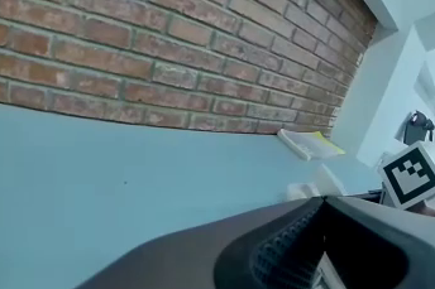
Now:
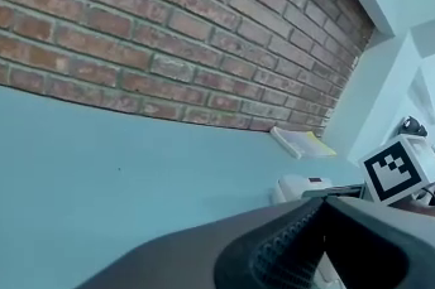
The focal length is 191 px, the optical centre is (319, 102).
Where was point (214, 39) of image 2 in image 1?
[215, 44]
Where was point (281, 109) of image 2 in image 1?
[287, 110]
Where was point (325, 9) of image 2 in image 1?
[327, 7]
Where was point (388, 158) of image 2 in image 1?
[407, 163]
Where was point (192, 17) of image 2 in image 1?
[192, 22]
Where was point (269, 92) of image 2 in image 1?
[275, 94]
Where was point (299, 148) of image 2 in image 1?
[307, 149]
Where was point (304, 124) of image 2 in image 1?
[311, 124]
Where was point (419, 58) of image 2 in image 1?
[424, 51]
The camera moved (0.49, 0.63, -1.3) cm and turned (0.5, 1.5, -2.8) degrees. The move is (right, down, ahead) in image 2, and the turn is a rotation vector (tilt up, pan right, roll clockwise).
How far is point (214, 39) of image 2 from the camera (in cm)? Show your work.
Match in image 1: (215, 44)
Lens distortion: too large to triangulate
Depth ~ 47.8 cm
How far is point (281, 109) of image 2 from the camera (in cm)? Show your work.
Match in image 1: (287, 110)
Lens distortion: small
With the camera's turn undone = (287, 110) rotated by (-0.5, -1.5, 2.8) degrees = (281, 110)
Shift in y = 110 - 109 = 1 px, too small to triangulate
Depth ~ 77.0 cm
